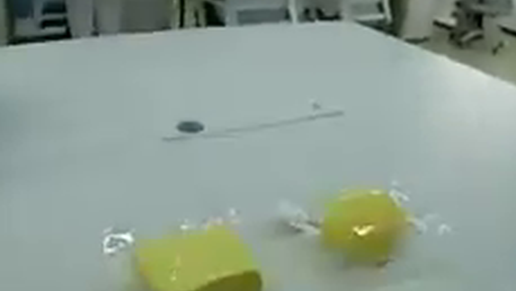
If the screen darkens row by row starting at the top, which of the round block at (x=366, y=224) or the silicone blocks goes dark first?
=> the round block
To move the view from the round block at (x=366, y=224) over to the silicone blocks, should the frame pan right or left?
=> left
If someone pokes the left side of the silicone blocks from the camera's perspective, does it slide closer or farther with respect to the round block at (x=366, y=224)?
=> closer
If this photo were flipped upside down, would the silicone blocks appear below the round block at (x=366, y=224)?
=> no
